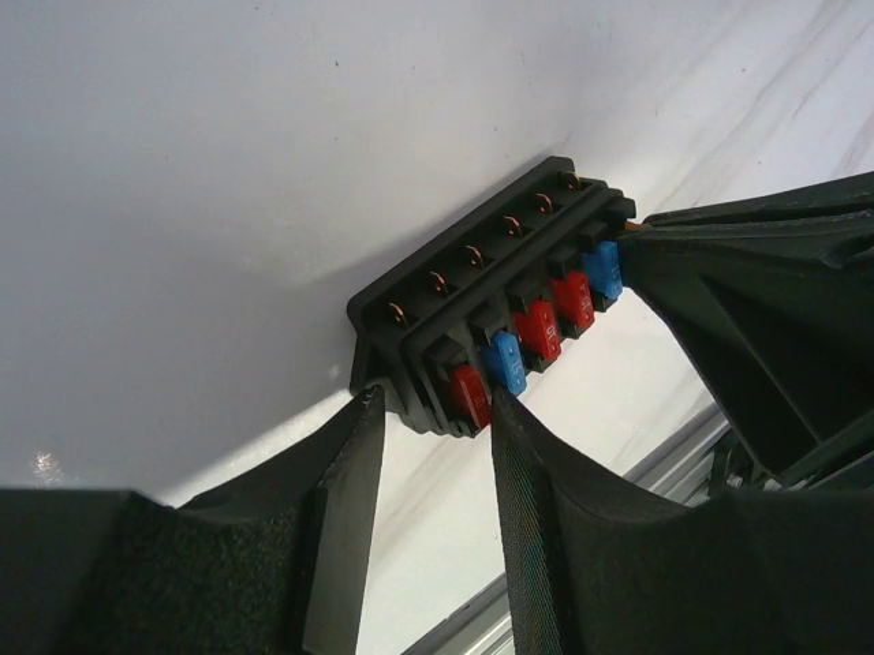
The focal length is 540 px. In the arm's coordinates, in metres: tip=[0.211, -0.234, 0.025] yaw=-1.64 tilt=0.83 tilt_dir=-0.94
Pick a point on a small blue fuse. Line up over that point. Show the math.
Small blue fuse: pixel (501, 358)
Where the gripper would land: (414, 394)
Offset right in the image ≈ 0.014 m
Offset up in the image ≈ 0.014 m
Image right, in the arm's axes = (cos(yaw), sin(yaw)) = (cos(-1.64), sin(-1.64)) = (-0.069, -0.998)
Image up, in the arm's axes = (-sin(yaw), cos(yaw)) = (0.998, -0.069)
Move = offset right * image right + offset up * image up = 0.014 * (-0.069, -0.998) + 0.014 * (0.998, -0.069) = (0.013, -0.015) m
Goal = tip + move = (0.211, -0.234) + (0.013, -0.015) = (0.224, -0.249) m
Length of the move = sqrt(0.013^2 + (-0.015)^2) = 0.01985 m
Already lined up (within 0.02 m)? 0.01985 < 0.02, so yes
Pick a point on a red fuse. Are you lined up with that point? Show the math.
Red fuse: pixel (536, 326)
Where the gripper would land: (414, 394)
Offset right in the image ≈ 0.029 m
Offset up in the image ≈ 0.018 m
Image right, in the arm's axes = (cos(yaw), sin(yaw)) = (cos(-1.64), sin(-1.64)) = (-0.069, -0.998)
Image up, in the arm's axes = (-sin(yaw), cos(yaw)) = (0.998, -0.069)
Move = offset right * image right + offset up * image up = 0.029 * (-0.069, -0.998) + 0.018 * (0.998, -0.069) = (0.016, -0.030) m
Goal = tip + move = (0.211, -0.234) + (0.016, -0.030) = (0.227, -0.264) m
Length of the move = sqrt(0.016^2 + (-0.030)^2) = 0.034 m
Lined up (within 0.02 m)? 0.034 >= 0.02, so no
